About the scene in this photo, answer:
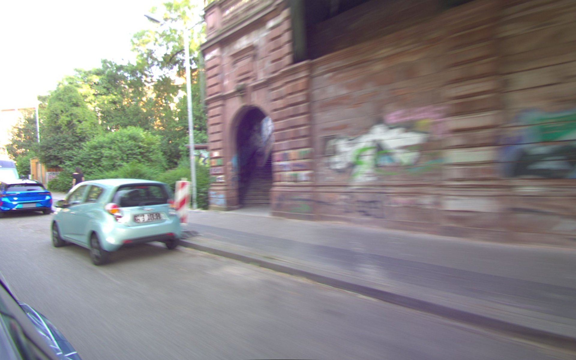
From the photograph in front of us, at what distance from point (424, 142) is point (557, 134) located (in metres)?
2.11

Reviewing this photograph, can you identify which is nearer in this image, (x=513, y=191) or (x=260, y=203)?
(x=513, y=191)

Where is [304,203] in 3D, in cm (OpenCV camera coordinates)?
(58, 66, 839)

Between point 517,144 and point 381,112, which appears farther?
point 381,112

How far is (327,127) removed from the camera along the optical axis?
8.00 meters

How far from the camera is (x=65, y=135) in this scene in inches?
844

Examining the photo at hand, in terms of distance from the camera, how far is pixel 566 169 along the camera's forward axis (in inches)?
194

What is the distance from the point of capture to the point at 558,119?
4.97 m

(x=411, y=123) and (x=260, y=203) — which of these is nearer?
(x=411, y=123)

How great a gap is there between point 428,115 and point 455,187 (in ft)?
5.16

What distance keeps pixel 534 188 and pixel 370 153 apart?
123 inches

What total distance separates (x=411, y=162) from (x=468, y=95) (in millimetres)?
1649

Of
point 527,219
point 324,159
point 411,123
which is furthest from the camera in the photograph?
point 324,159

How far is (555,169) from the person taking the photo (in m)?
5.01

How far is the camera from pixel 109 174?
17.9 m

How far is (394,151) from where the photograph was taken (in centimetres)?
678

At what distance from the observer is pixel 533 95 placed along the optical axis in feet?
17.0

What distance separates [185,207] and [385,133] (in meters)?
5.07

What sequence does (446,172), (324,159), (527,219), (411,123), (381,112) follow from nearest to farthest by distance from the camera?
(527,219), (446,172), (411,123), (381,112), (324,159)

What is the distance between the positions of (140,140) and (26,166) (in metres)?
23.4

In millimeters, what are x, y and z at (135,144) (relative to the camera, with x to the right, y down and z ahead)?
(-9927, -2238, 20071)

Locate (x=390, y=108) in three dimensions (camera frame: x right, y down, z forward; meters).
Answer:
(2.45, -1.57, 6.84)

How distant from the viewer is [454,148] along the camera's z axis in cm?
587
